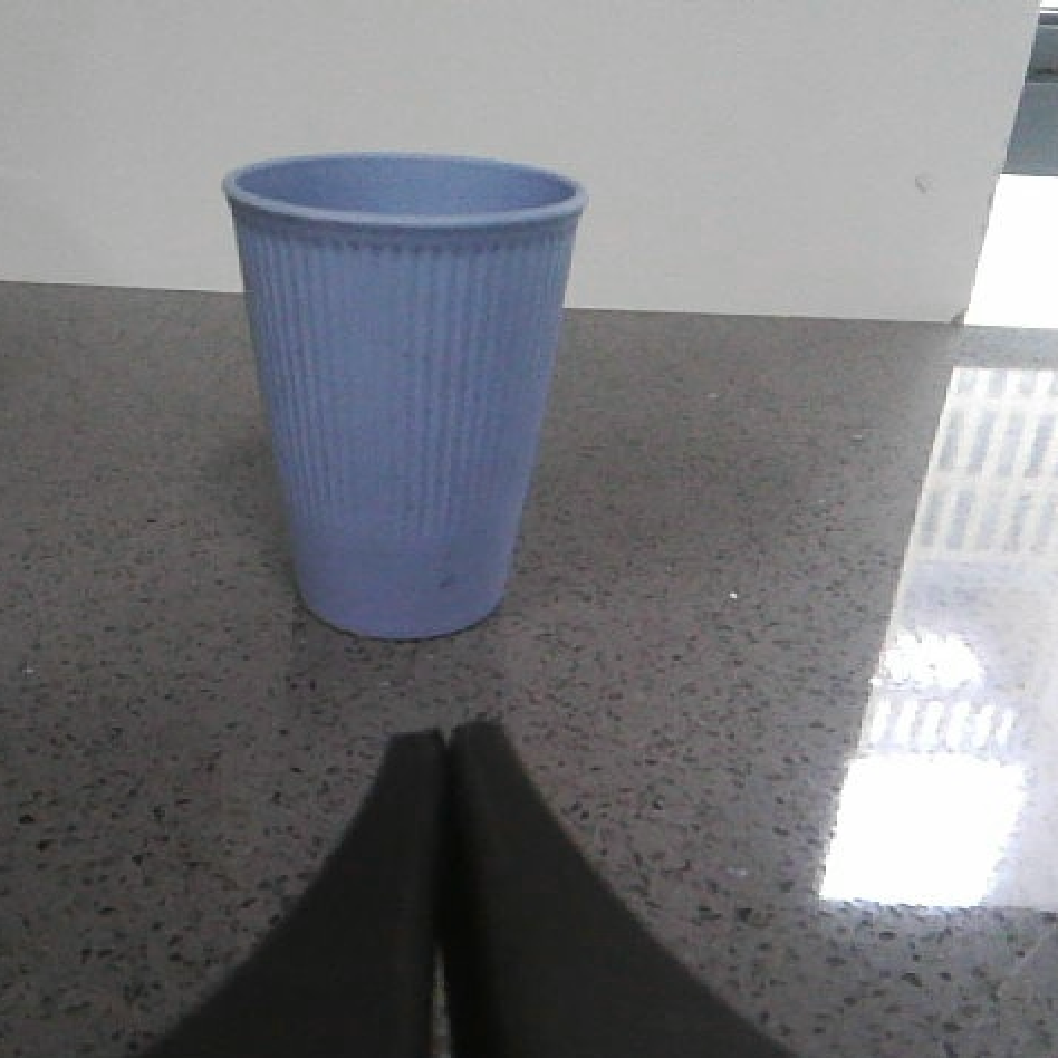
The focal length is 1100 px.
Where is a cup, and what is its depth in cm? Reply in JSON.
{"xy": [402, 391], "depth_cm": 23.3}
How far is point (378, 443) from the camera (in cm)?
24.1
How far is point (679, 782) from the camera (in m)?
0.23
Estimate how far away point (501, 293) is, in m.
0.23
